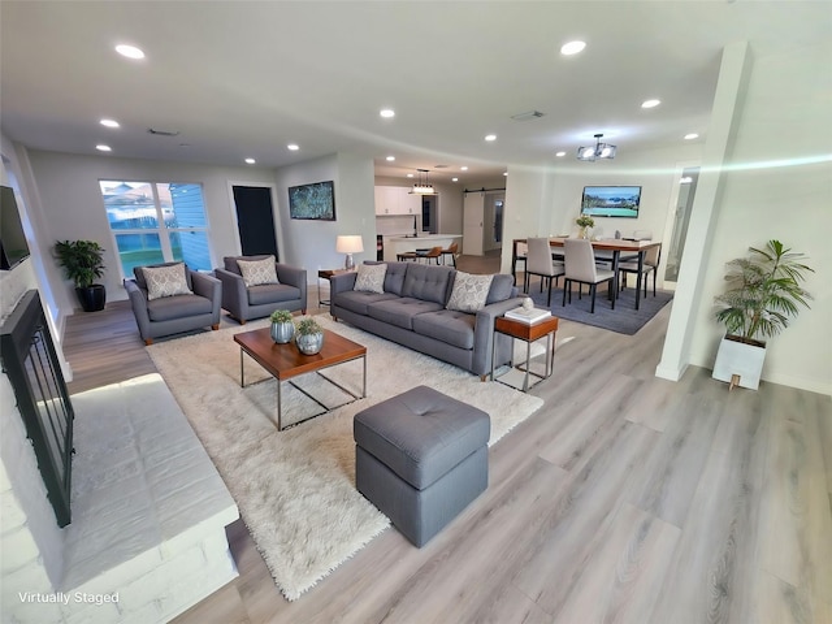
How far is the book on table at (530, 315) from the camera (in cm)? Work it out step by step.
Edges: (504, 314), (551, 316)
True size ≈ 38.0 cm
Size in the image = √((551 − 504)² + (316 − 314)²) = 47 px
Focal length ≈ 350 px
Depth = focal length × true size / size in the image = 350 × 38.0 / 47 = 283.0 cm
